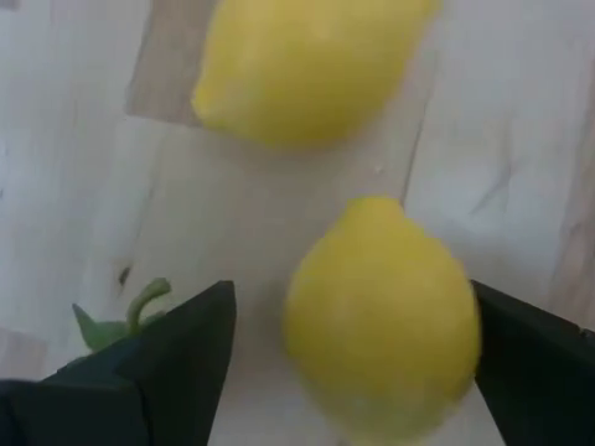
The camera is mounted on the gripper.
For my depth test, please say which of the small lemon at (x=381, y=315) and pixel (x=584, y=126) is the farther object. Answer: pixel (x=584, y=126)
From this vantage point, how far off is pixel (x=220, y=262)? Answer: ~120 mm
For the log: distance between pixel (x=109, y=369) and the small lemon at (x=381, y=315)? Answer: ~50 mm
